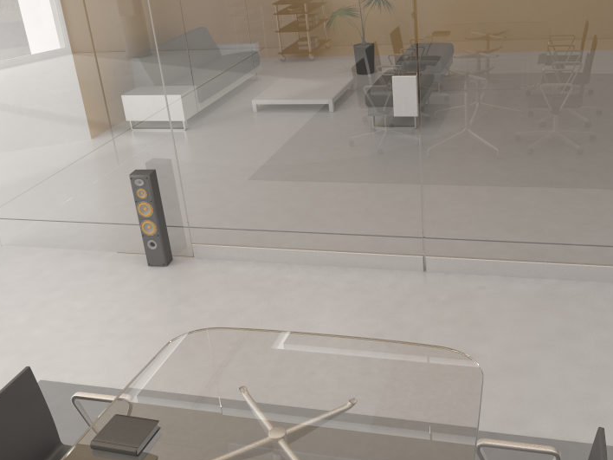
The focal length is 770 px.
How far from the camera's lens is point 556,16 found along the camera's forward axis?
4208 millimetres

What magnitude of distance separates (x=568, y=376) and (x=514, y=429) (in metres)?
0.53

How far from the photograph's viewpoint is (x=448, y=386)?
2768 mm

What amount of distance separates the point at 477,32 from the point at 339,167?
1221 millimetres

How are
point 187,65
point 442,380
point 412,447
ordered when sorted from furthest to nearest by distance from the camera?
point 187,65 → point 442,380 → point 412,447

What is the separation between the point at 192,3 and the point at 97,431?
2988 millimetres

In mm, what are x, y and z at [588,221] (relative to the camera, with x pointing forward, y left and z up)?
(4632, -1720, 53)

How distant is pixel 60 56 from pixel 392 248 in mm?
2611

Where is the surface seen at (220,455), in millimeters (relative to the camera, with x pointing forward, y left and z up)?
(2559, 287, -750)

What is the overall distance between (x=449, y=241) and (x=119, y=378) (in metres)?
2.22

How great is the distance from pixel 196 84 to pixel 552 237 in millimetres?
2493

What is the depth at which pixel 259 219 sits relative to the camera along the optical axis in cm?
536

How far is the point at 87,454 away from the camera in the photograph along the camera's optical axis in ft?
8.65

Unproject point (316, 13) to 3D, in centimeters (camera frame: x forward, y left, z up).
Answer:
(462, -6, 130)

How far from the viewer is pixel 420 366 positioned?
290 centimetres

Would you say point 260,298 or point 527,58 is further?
point 260,298

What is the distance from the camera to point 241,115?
16.6 feet

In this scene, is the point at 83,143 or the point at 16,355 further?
the point at 83,143

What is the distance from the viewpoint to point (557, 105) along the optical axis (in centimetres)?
440

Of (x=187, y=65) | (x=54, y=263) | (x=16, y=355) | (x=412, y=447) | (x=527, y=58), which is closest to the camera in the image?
(x=412, y=447)

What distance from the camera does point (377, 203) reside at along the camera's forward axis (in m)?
5.03

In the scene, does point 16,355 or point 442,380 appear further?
point 16,355

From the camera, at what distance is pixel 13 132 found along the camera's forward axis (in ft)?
18.7
